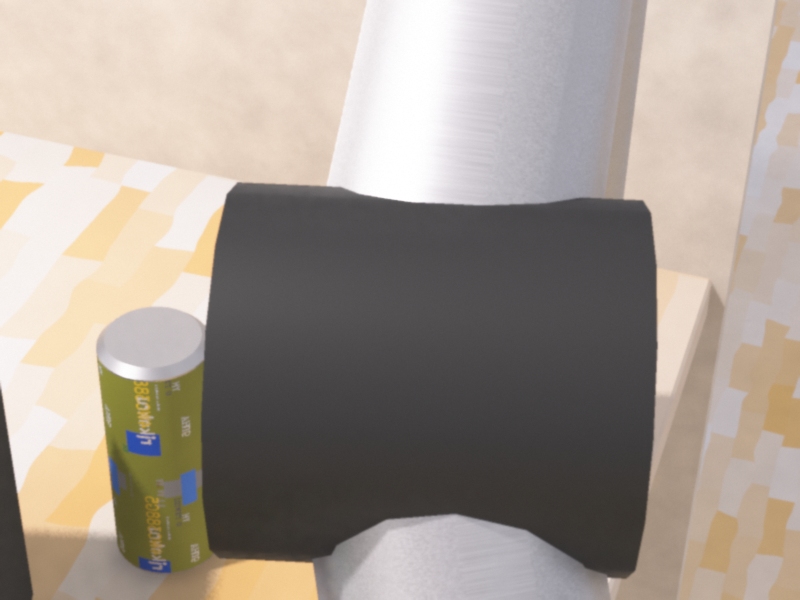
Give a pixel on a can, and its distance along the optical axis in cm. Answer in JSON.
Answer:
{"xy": [155, 436], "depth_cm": 83.5}

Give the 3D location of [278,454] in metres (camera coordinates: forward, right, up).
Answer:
(0.352, -0.024, -0.030)

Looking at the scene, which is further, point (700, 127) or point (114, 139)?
point (114, 139)

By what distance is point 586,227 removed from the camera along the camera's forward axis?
0.365m

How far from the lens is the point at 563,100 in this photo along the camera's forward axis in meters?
0.389

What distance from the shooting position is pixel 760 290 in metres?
2.293

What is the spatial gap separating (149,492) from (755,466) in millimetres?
1291

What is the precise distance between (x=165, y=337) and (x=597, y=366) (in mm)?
506

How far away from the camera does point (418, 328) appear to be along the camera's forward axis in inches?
13.76

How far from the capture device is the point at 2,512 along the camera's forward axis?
81.4cm

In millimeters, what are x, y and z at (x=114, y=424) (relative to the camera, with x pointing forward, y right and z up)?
(840, -133, -58)

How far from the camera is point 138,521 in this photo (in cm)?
87.2

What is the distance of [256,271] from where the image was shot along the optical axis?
355mm

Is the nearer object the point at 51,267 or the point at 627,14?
the point at 627,14

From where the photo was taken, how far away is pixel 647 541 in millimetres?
1243

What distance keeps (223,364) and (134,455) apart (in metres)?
0.507

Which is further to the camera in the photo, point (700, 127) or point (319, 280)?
point (700, 127)

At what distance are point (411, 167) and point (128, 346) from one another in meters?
0.469
